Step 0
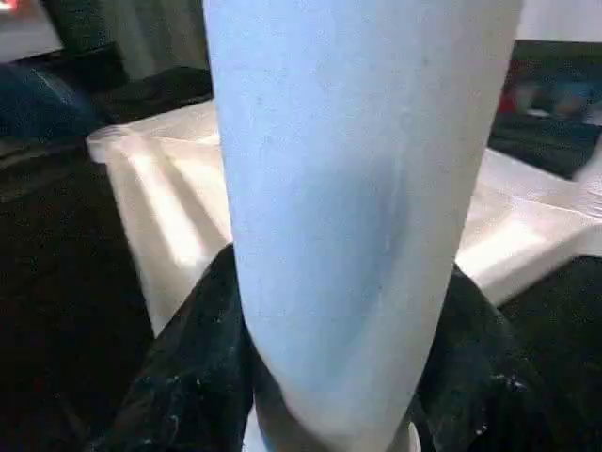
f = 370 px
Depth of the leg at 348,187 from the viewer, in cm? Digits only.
5.4
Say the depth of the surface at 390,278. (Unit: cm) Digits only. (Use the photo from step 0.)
6.1
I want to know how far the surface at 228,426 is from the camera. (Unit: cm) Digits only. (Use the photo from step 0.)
6.7
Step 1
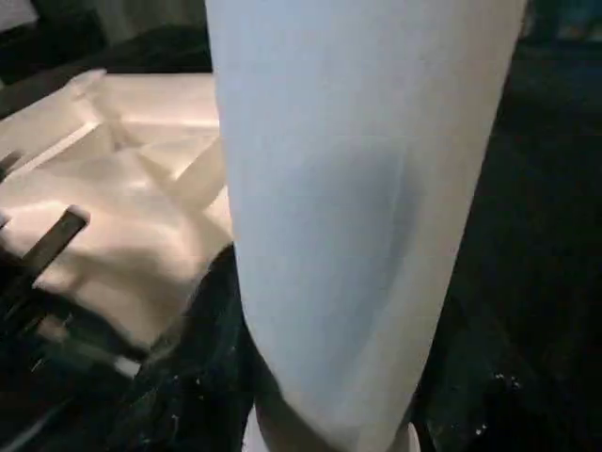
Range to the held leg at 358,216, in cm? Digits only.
5.2
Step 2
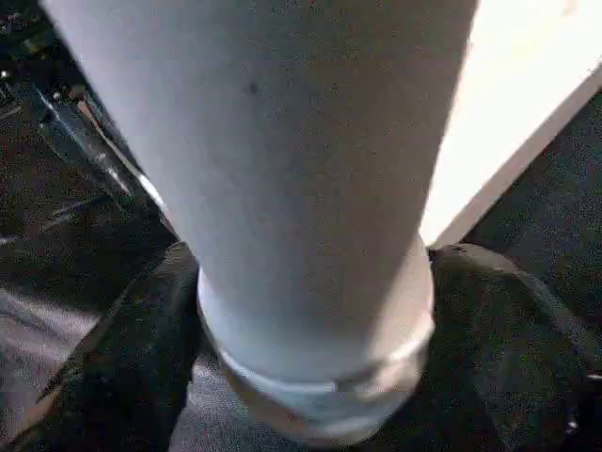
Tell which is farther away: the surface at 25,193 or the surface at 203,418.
surface at 25,193
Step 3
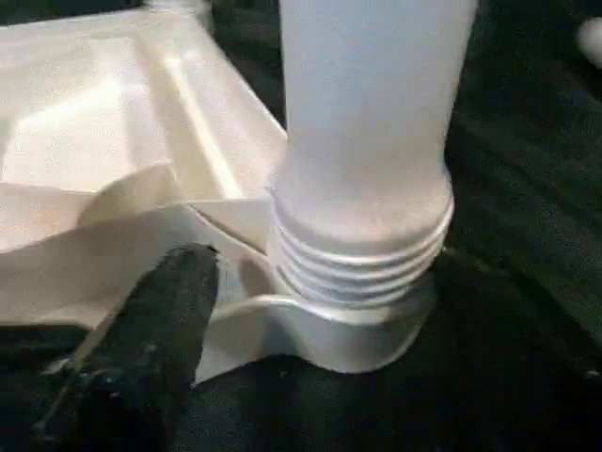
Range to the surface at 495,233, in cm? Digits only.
20.4
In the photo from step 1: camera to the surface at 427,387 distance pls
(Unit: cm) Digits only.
7.3
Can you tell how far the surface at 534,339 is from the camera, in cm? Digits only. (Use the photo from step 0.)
27.5
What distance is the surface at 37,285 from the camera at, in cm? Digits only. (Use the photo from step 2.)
17.8
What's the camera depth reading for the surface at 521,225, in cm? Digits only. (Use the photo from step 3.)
20.8
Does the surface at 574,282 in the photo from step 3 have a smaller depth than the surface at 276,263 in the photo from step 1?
no
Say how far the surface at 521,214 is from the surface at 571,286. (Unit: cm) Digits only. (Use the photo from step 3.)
5.3
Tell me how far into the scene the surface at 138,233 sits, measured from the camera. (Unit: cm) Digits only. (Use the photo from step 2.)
19.4
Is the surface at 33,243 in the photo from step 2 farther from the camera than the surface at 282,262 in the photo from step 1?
yes
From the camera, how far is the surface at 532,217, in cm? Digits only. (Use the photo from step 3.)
21.3
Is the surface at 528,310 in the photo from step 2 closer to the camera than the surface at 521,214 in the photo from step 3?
yes
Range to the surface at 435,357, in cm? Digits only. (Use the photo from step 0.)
7.7
